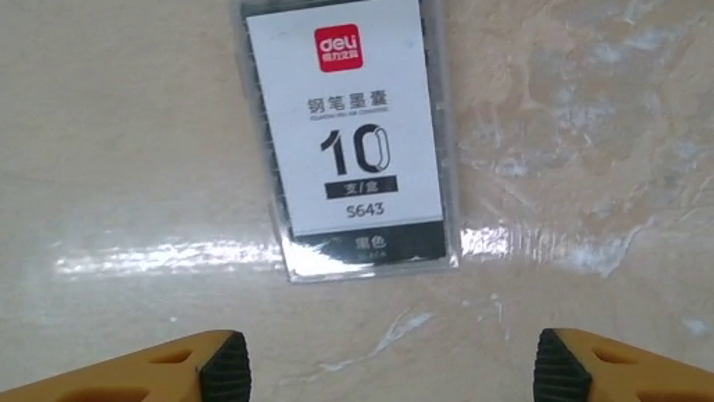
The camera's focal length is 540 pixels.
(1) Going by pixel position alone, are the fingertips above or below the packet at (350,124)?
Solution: Below.
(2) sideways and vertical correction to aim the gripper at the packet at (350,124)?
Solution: Left by 0.5 inches, up by 0.6 inches.
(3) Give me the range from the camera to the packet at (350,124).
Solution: 6.0 inches.
